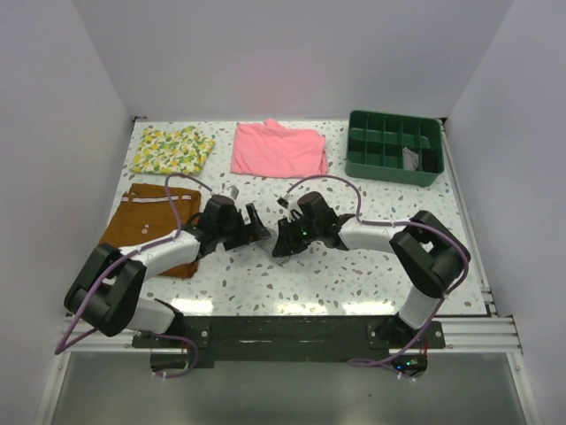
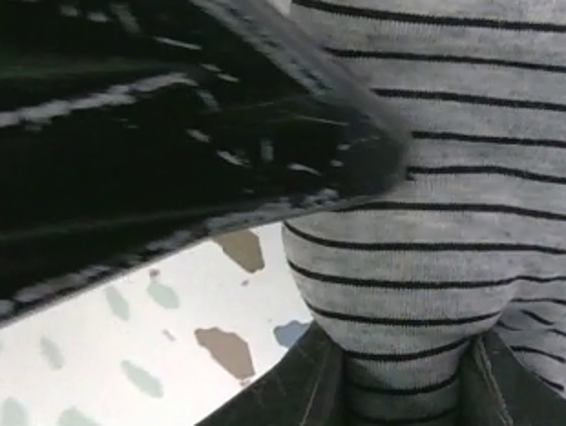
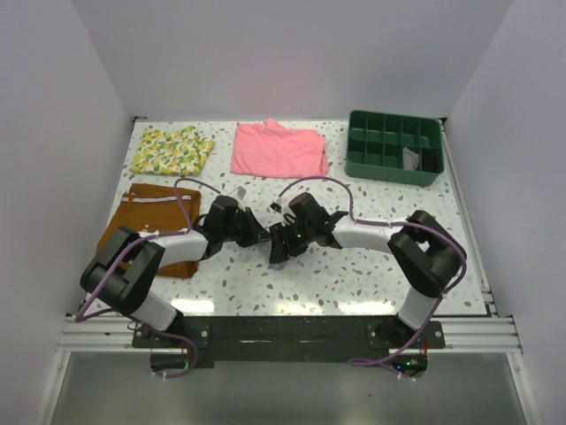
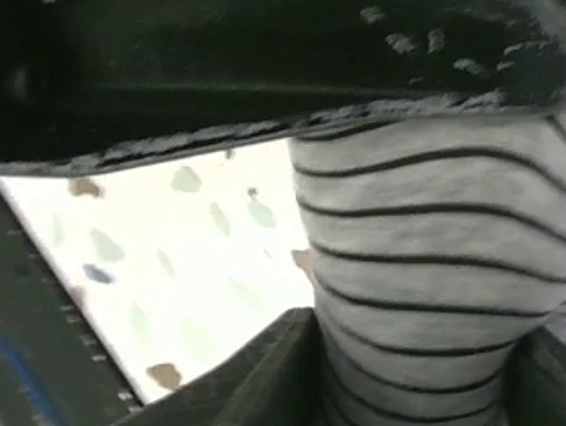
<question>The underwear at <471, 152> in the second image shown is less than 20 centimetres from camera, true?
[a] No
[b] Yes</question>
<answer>b</answer>
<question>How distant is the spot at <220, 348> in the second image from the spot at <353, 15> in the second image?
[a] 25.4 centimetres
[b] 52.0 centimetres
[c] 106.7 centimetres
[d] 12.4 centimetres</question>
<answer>d</answer>
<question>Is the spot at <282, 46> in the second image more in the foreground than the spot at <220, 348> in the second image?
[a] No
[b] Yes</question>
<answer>b</answer>
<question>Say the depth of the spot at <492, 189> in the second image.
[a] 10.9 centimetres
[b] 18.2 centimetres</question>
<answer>a</answer>
